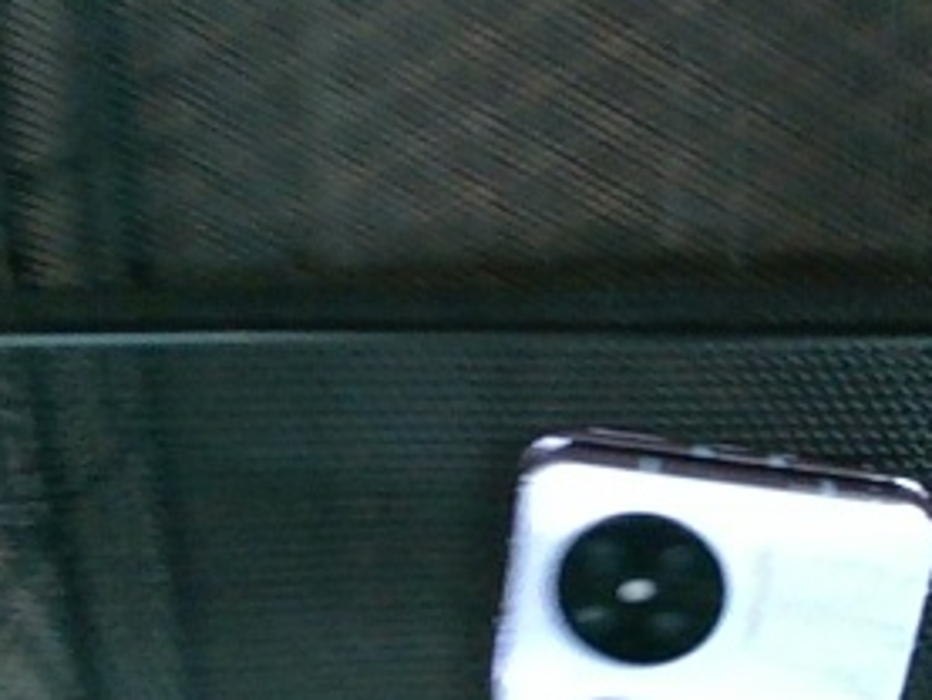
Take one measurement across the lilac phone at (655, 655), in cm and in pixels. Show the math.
True span ≈ 7.7 cm
Opposite edges: (497, 633), (903, 691)
Apparent span = √((903 − 497)² + (691 − 633)²) = 410 px
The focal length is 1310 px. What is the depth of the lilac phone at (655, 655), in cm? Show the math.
Distance from the camera = focal length × true span / apparent span = 1310 × 7.7 / 410 = 24.6 cm
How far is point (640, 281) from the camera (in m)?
0.36
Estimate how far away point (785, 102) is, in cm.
34.8
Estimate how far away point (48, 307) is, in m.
0.22
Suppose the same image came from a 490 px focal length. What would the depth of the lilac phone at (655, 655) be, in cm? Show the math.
Distance from the camera = focal length × true span / apparent span = 490 × 7.7 / 410 = 9.2 cm
